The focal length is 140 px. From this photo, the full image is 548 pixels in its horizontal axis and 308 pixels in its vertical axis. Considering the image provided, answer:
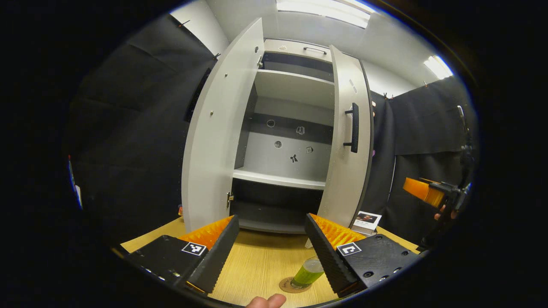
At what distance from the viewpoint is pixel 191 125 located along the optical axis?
0.528 ft

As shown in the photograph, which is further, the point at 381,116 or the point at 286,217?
the point at 381,116

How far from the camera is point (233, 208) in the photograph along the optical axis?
52.8cm

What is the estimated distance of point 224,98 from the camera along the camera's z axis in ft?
0.767

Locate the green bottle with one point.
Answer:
(308,273)

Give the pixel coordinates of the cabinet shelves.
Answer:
(278, 177)

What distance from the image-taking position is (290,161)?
0.702 metres

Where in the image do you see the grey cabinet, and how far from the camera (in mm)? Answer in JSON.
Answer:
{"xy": [282, 158], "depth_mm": 699}

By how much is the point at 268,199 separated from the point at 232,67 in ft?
2.181

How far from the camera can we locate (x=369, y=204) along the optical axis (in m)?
1.020

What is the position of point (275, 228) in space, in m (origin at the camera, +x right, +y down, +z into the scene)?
(-0.005, 0.289, 0.429)

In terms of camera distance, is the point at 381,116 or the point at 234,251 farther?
the point at 381,116

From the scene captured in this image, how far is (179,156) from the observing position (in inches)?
33.70

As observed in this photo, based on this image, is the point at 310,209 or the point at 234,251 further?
the point at 310,209

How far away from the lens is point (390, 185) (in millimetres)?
994

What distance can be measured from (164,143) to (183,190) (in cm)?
81.7

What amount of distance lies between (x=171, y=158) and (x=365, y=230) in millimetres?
1267

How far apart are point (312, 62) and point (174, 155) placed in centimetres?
107.2

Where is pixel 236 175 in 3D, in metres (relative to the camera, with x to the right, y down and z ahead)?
(-0.124, 0.064, 0.407)

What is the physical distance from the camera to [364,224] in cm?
51.3

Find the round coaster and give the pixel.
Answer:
(287,285)

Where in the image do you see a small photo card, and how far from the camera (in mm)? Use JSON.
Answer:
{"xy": [366, 221], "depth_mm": 549}
